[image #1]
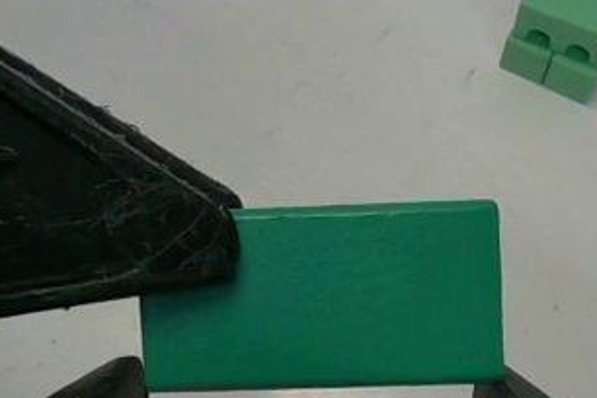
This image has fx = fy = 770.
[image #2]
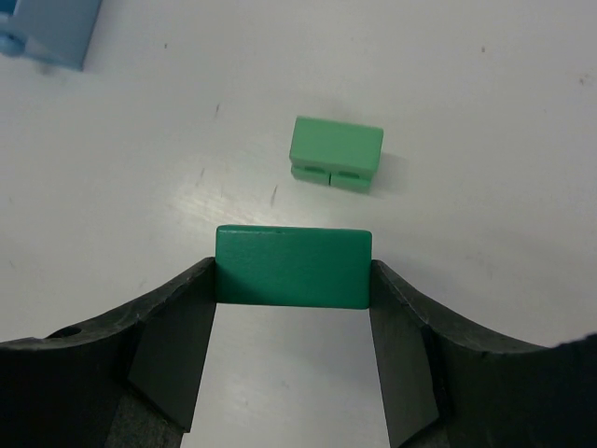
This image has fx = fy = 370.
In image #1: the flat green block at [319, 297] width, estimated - 2.9 centimetres
